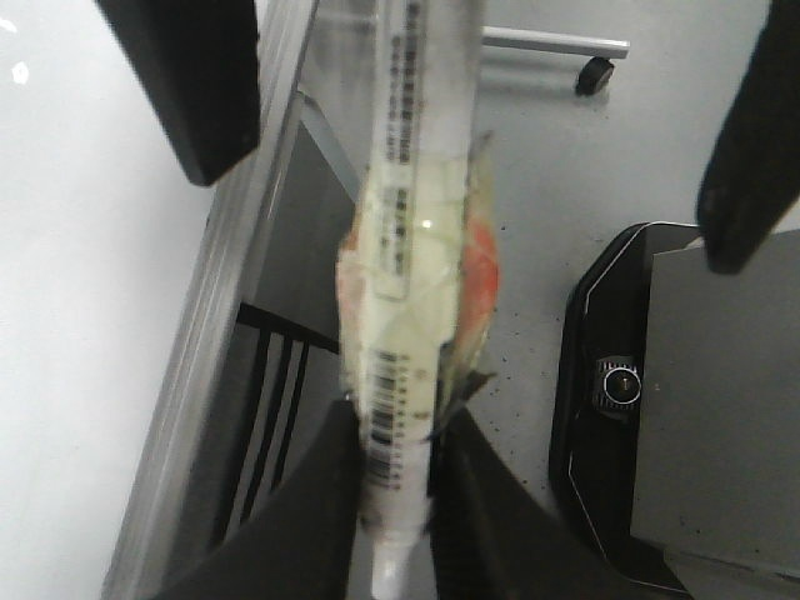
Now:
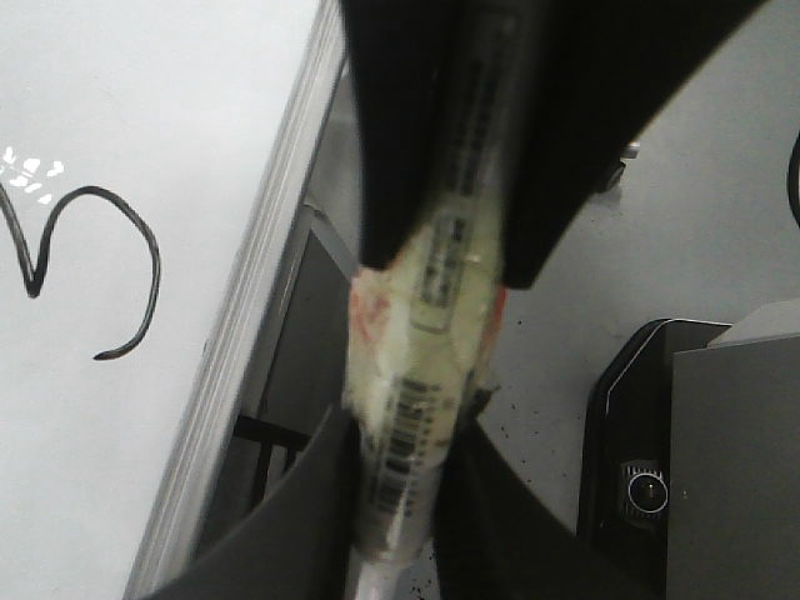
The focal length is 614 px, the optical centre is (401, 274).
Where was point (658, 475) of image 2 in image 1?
[632, 370]
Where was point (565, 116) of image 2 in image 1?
moved
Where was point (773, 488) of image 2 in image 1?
[744, 376]
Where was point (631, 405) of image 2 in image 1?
[610, 305]
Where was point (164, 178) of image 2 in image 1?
hidden
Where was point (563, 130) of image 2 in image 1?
moved
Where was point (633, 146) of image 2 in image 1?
[622, 46]
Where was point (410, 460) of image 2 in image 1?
moved
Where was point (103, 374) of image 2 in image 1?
[106, 244]
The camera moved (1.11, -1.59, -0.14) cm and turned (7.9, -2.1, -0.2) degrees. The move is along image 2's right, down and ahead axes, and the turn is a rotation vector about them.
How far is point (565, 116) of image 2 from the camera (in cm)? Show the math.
Match in image 1: it moved, so can't triangulate
Depth by eye ~ 7.4 cm
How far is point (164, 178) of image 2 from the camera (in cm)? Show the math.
Match in image 1: hidden, so can't triangulate
Depth by eye ~ 23.8 cm
